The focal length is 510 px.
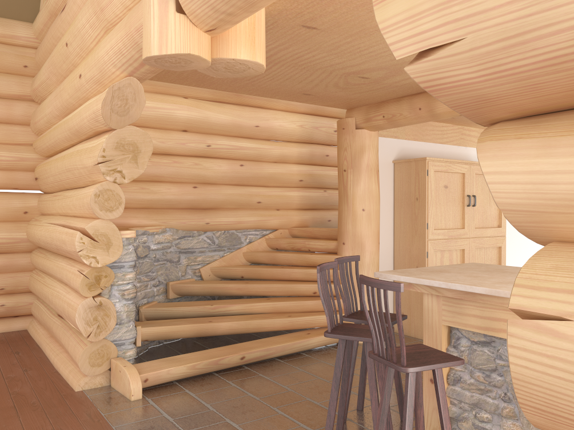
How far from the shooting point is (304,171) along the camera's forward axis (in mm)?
7704

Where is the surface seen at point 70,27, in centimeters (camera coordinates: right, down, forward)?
(-213, -185, 501)

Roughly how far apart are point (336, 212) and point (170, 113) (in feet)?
10.1

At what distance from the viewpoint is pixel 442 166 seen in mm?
6777

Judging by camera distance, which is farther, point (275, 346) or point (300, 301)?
point (300, 301)

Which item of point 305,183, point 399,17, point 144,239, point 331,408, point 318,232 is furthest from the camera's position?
point 305,183

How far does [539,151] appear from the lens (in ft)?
3.93

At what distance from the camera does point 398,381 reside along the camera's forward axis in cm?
409

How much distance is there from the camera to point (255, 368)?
17.9 feet

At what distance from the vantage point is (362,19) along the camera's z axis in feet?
11.6

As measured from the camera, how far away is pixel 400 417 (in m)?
4.10

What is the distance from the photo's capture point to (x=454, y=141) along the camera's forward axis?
25.8ft

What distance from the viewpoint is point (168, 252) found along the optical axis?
6558 millimetres

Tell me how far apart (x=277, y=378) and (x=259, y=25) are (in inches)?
136

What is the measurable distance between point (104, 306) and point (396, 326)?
4.01 metres

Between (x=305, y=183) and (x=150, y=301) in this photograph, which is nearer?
(x=150, y=301)

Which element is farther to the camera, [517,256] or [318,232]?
[517,256]

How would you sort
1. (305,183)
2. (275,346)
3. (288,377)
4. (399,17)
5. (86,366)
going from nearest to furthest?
(399,17)
(86,366)
(288,377)
(275,346)
(305,183)

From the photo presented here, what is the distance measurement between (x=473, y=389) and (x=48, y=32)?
609cm

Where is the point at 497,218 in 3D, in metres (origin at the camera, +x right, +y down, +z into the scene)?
(3.15, 0.05, 7.57)

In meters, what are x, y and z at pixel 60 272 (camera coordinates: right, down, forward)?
(-2.46, 0.63, 5.52)

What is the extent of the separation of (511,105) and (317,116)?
6.74 m

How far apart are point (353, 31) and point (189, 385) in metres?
3.55
